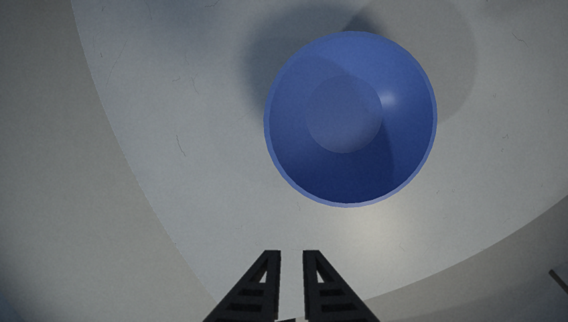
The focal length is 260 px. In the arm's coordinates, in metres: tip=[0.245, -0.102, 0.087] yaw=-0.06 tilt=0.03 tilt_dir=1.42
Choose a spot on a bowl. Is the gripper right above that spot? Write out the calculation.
Bowl: at (350, 119)
Going straight down, the gripper lands at: (291, 185)
Error right in the image ≈ 0.039 m
Error up in the image ≈ 0.032 m
Image right, in the arm's axes = (cos(yaw), sin(yaw)) = (cos(-0.06), sin(-0.06)) = (0.998, -0.060)
Image up, in the arm's axes = (-sin(yaw), cos(yaw)) = (0.060, 0.998)
Move = error right × image right + error up × image up = 0.039 × (0.998, -0.060) + 0.032 × (0.060, 0.998) = (0.041, 0.030) m
New position = tip + move = (0.245, -0.102) + (0.041, 0.030) = (0.286, -0.072) m
Distance to move = √(0.041² + 0.030²) = 0.051 m
Lined up (within 0.02 m)? 0.051 ≥ 0.02, so no
